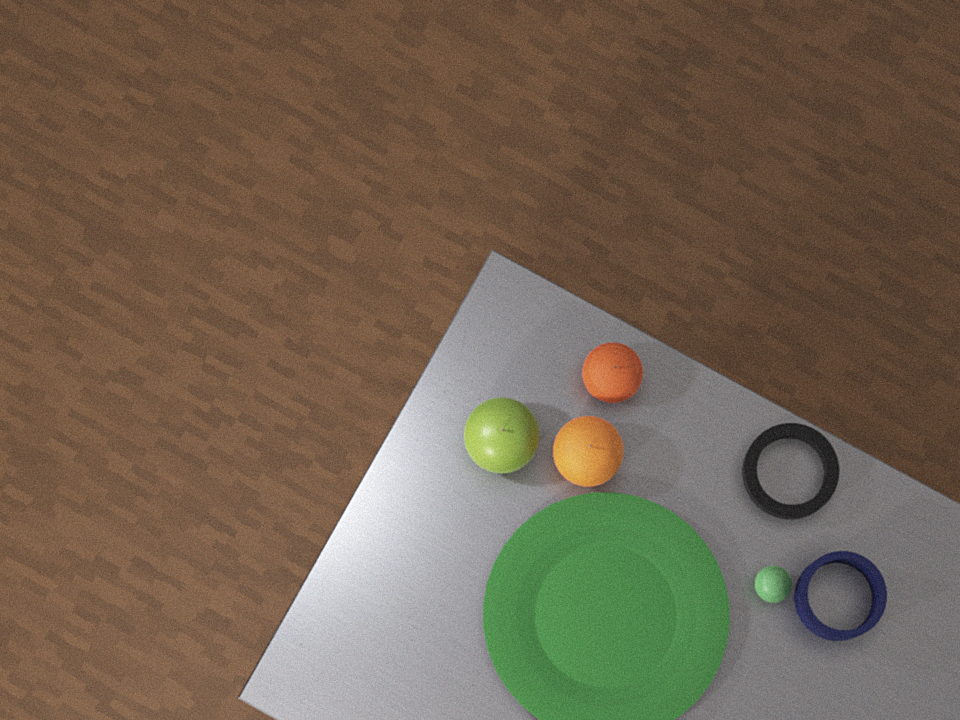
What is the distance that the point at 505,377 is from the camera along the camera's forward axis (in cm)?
278.8

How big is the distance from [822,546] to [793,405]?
794 mm

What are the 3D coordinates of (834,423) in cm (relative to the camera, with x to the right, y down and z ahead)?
(49.3, 8.8, 353.2)

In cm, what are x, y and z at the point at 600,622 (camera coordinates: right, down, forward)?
(13.0, 28.3, 273.8)

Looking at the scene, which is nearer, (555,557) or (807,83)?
(555,557)

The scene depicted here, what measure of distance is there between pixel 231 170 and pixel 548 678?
3.749ft

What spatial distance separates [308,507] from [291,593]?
4.76 inches

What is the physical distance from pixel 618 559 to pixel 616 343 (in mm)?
234

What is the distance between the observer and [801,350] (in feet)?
11.647

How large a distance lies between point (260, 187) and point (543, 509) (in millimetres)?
1006

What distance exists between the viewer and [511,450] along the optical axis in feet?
8.870

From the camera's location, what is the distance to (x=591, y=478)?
271.4 cm

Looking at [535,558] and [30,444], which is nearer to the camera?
[535,558]

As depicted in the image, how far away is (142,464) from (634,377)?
3.326ft

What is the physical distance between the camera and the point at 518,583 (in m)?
2.738

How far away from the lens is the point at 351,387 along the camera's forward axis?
3537 millimetres

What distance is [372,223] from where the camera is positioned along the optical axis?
3.578 m

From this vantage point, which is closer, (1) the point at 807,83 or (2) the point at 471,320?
(2) the point at 471,320

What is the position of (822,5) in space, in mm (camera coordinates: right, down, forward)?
(491, -508, 3638)

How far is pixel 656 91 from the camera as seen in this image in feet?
11.857

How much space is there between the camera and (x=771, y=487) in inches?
109.01
